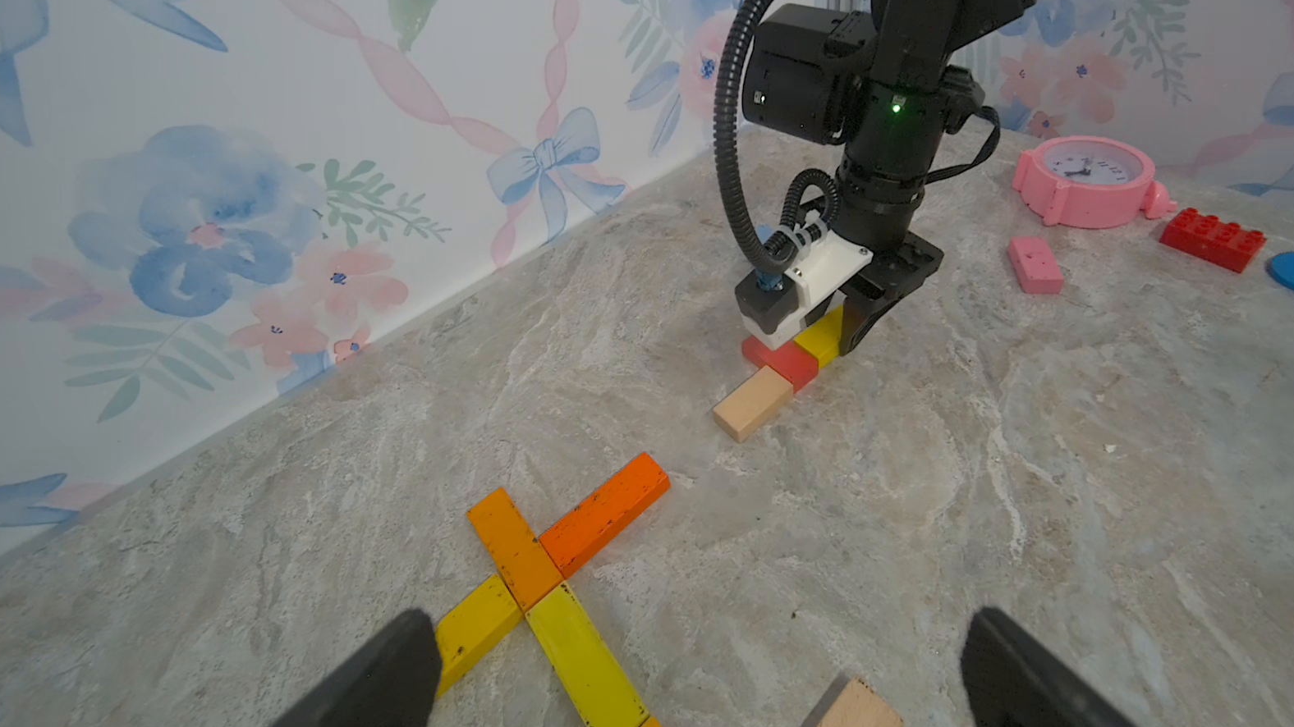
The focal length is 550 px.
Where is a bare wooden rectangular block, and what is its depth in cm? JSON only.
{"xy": [750, 405], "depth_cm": 41.8}
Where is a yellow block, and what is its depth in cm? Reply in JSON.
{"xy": [613, 713], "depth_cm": 28.7}
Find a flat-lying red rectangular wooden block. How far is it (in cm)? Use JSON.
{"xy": [635, 487], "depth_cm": 37.9}
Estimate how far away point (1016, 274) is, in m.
0.509
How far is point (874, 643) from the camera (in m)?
0.309
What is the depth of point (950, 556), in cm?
33.7
